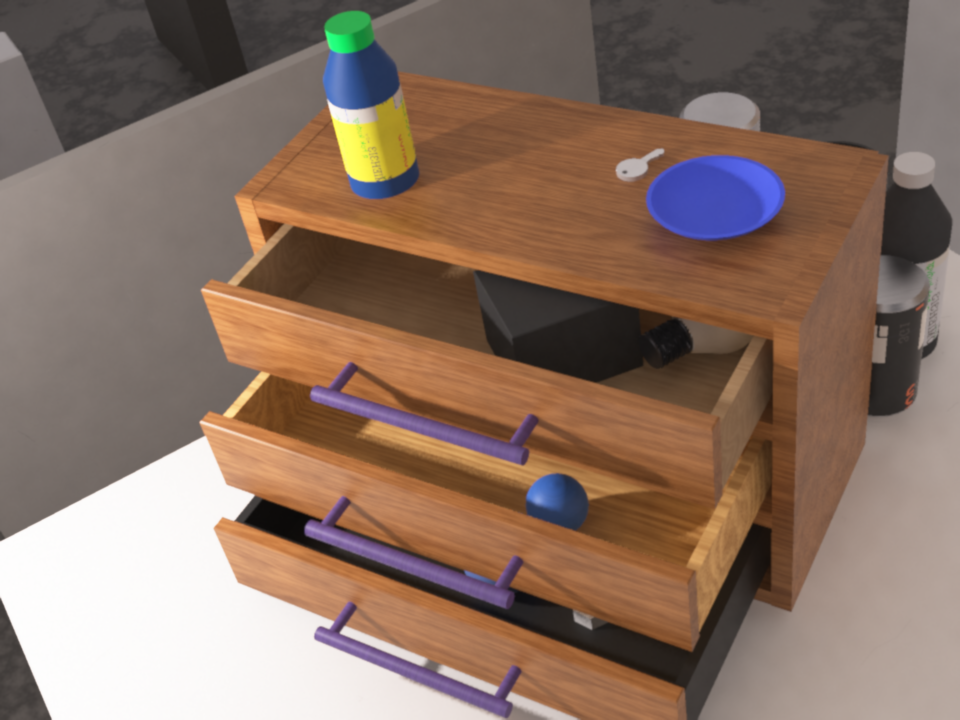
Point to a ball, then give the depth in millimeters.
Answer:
[558, 501], 853 millimeters

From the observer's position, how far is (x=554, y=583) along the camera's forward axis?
82.8 cm

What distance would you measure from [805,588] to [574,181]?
0.342m

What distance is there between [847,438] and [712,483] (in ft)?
0.829

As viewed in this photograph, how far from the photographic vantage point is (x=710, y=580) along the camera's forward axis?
0.808m

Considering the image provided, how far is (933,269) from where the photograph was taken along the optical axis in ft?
3.376

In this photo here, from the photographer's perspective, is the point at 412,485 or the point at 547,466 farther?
the point at 547,466

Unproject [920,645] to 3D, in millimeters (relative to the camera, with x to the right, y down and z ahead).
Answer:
(305, 198, 900)

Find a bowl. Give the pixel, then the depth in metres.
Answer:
(715, 197), 0.839 metres

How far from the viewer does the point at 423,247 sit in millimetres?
864

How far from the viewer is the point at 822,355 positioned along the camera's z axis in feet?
2.687

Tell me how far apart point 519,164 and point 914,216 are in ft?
1.065

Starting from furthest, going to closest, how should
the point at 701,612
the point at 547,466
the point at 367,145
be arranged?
the point at 547,466 → the point at 367,145 → the point at 701,612

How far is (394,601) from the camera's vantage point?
0.896 meters

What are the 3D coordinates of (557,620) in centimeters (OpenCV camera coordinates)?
(5.6, 18.8, 93.7)

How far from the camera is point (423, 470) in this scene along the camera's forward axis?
0.943 metres

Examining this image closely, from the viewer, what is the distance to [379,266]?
98.2cm

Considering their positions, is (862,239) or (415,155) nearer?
(862,239)

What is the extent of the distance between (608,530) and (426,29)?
2.553 feet
